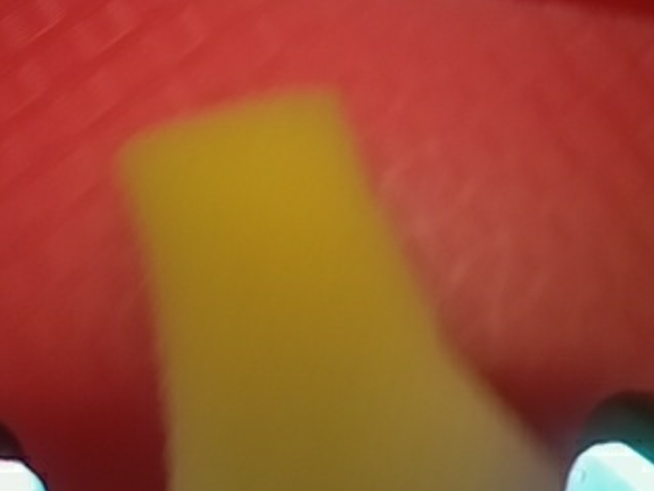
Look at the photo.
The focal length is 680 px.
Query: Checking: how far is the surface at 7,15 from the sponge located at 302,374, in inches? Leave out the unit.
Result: 3.4
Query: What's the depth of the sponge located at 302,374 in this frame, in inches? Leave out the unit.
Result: 4.7
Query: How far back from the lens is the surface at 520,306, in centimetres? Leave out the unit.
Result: 12.3
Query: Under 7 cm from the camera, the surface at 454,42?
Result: No.
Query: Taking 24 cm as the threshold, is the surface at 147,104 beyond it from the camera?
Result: No.
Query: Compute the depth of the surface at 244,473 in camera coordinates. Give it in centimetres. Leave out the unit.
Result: 11.7
